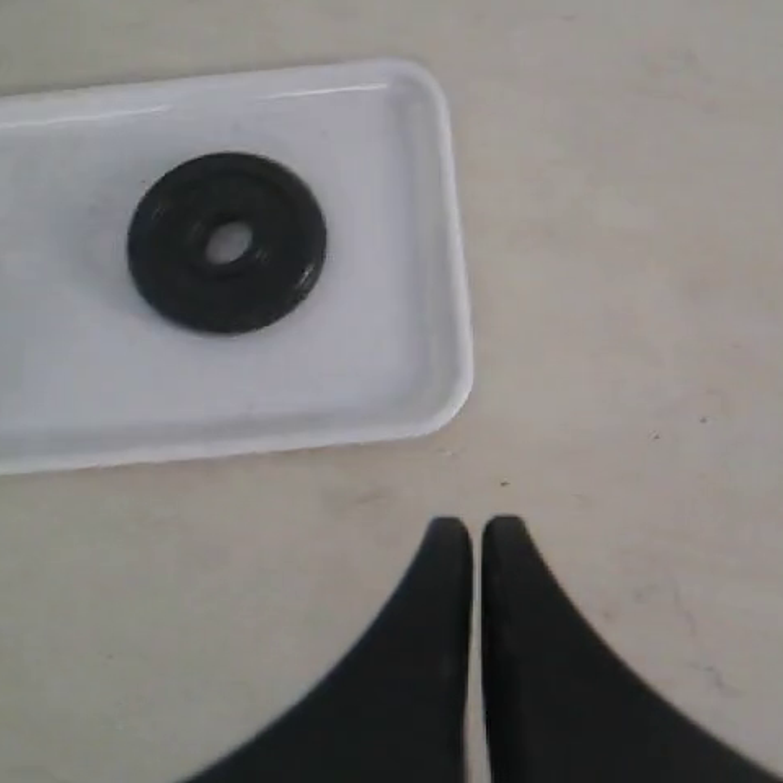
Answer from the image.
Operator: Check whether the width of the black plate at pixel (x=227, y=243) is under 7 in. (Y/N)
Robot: Y
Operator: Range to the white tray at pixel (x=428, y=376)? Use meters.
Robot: Estimated at 0.361 m.
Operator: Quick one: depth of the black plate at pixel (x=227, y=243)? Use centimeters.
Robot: Maybe 38.4 cm.
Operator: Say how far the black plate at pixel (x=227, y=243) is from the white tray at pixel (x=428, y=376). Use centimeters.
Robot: Straight line: 11.7 cm.
